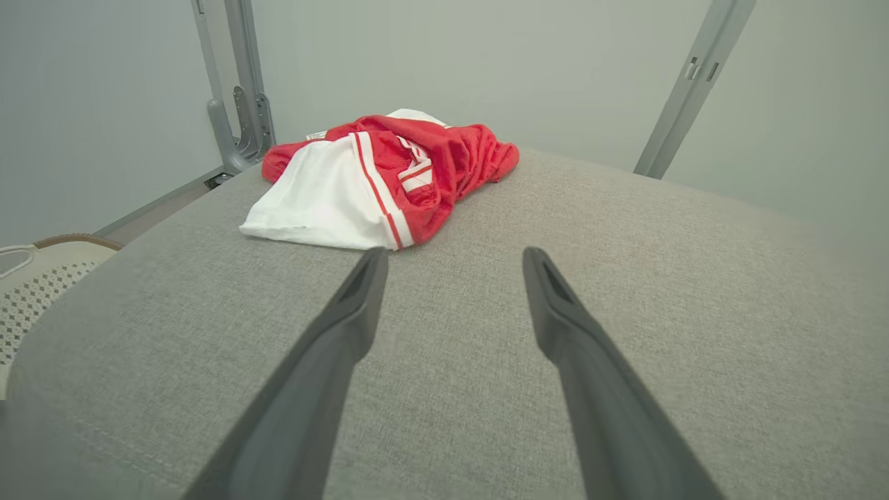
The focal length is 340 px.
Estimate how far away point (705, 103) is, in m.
0.631
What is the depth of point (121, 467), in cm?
13.8
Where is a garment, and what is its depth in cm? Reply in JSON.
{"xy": [371, 182], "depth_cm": 28.5}
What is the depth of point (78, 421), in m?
0.150
